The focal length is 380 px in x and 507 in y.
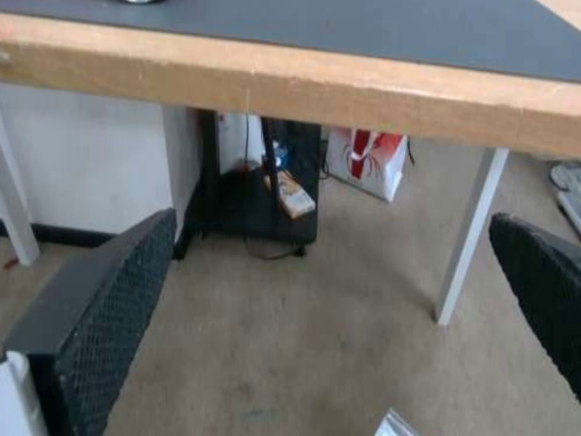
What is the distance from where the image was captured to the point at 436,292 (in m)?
1.157

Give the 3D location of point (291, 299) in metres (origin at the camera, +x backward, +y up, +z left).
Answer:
(-1.098, -0.176, -0.005)

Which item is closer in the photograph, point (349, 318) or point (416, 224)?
point (349, 318)

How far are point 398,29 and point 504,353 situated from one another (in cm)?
97.2

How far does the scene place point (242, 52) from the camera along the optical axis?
0.755 ft

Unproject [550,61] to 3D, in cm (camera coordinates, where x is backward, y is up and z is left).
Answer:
(-24.8, 7.9, -17.6)

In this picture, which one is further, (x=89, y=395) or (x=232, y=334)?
(x=232, y=334)

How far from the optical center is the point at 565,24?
12.57 inches

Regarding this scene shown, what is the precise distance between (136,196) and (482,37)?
988 mm

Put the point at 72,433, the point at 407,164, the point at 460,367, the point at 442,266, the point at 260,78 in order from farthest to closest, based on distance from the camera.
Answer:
the point at 407,164, the point at 442,266, the point at 460,367, the point at 260,78, the point at 72,433

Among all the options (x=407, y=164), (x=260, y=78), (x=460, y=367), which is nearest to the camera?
(x=260, y=78)

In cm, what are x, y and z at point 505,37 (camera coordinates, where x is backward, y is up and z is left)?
(-28.0, 10.3, -16.4)

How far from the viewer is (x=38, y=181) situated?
3.545ft

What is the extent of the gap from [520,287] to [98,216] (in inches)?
46.90

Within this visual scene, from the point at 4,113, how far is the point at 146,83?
3.362 feet

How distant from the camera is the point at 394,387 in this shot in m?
0.937

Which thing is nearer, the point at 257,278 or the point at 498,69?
the point at 498,69

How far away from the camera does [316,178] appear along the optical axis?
4.490ft

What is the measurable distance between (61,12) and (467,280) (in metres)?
1.210

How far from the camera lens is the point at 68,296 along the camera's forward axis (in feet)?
0.250

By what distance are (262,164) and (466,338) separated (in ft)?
2.469

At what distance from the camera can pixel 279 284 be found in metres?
1.131

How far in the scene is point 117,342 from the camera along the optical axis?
81 mm
